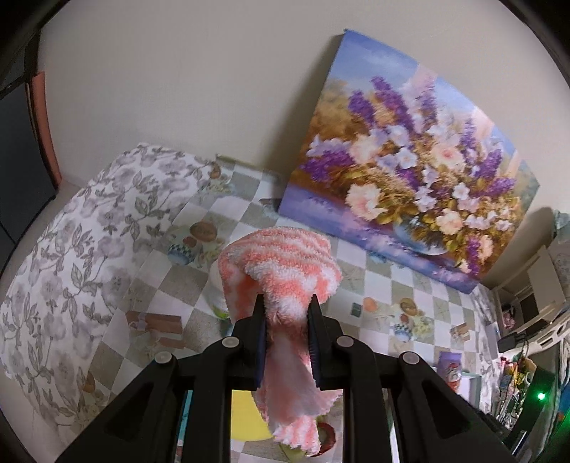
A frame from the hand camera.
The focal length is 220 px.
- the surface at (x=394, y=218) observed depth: 39.8 cm
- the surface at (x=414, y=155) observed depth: 32.3 cm
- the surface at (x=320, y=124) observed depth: 33.3 cm
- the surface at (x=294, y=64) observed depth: 32.5 cm
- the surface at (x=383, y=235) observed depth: 42.3 cm
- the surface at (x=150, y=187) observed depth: 40.8 cm
